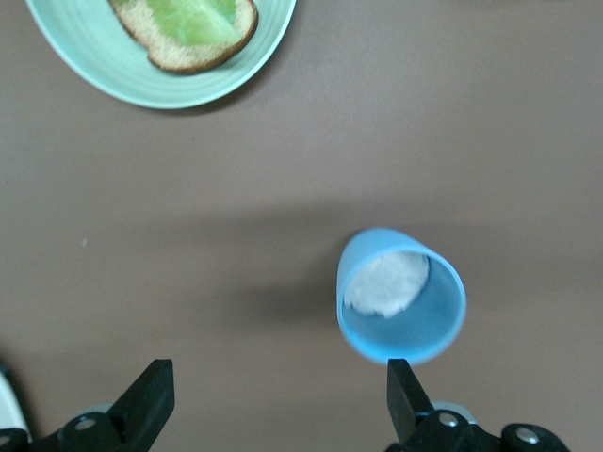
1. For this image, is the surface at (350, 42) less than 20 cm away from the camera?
No
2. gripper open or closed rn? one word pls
Open
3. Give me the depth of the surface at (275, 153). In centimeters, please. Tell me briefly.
Somewhere near 30.7 cm.
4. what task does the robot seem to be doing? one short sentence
It seems to be reaching for the blue cup.
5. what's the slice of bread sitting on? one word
Plate
